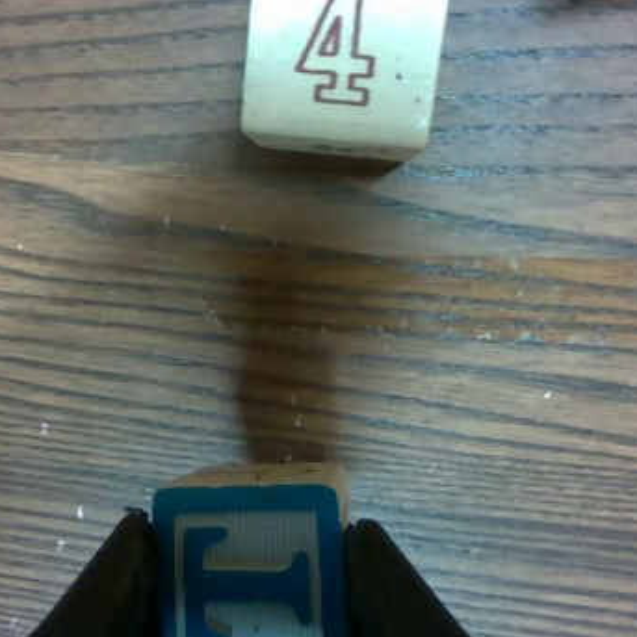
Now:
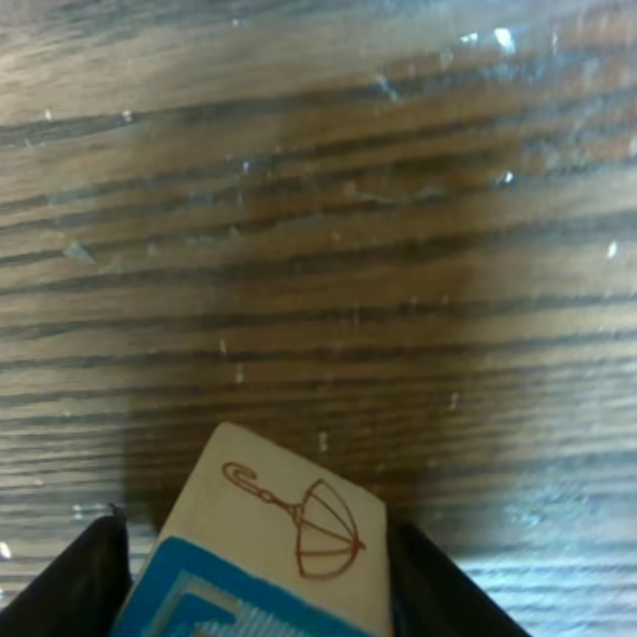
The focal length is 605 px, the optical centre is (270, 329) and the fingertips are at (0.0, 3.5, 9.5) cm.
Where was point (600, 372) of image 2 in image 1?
[526, 467]
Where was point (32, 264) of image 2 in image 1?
[176, 315]
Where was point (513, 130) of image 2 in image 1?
[506, 312]
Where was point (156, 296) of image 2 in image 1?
[258, 357]
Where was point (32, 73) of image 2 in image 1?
[220, 198]
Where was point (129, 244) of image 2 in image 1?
[250, 319]
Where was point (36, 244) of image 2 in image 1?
[184, 303]
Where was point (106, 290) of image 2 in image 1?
[224, 345]
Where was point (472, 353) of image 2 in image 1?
[452, 438]
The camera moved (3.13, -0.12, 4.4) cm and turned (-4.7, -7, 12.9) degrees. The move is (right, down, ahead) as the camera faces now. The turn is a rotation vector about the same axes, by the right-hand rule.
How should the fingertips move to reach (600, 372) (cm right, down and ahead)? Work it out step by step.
Same point in image 1: (526, 467)
Lens distortion: small
Corrected for the turn = (526, 467) rotated by (4.7, 7, -12.9) degrees = (635, 351)
Shift in x = 635 - 600 = 35 px
Pixels from centre = 635 - 270 = 365 px
Depth = (focal length * move right - pixels from centre * move ahead) / shift = (605 * 3.13 - 365 * 4.4) / 35 = (1893.65 - 1606) / 35 = 287.65 / 35 = 8.2 cm
Right of the camera = (x - centre x) * depth / focal length = (600 - 270) * 8.2 / 605 = 4.5 cm
Down from the camera = (y - centre y) * depth / focal length = (372 - 329) * 8.2 / 605 = 0.6 cm
Offset = (right, down, depth) - fingertips = (4.5, 0.6, 8.2) - (0.0, 3.5, 9.5) = (4.5, -2.9, -1.3) cm
Would the fingertips close on that exact spot? no
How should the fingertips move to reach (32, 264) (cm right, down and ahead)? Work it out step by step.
Same point in image 1: (176, 315)
Lens distortion: small
Corrected for the turn = (176, 315) rotated by (4.7, 7, -12.9) degrees = (244, 279)
Shift in x = 244 - 32 = 212 px
Pixels from centre = 244 - 270 = -26 px
Depth = (focal length * move right - pixels from centre * move ahead) / shift = (605 * 3.13 - (-26) * 4.4) / 212 = (1893.65 - (-114.4)) / 212 = 2008.05 / 212 = 9.5 cm
Right of the camera = (x - centre x) * depth / focal length = (32 - 270) * 9.5 / 605 = -3.7 cm
Down from the camera = (y - centre y) * depth / focal length = (264 - 329) * 9.5 / 605 = -1.0 cm
Offset = (right, down, depth) - fingertips = (-3.7, -1.0, 9.5) - (0.0, 3.5, 9.5) = (-3.7, -4.5, 0.0) cm
Would the fingertips close on that exact spot? no
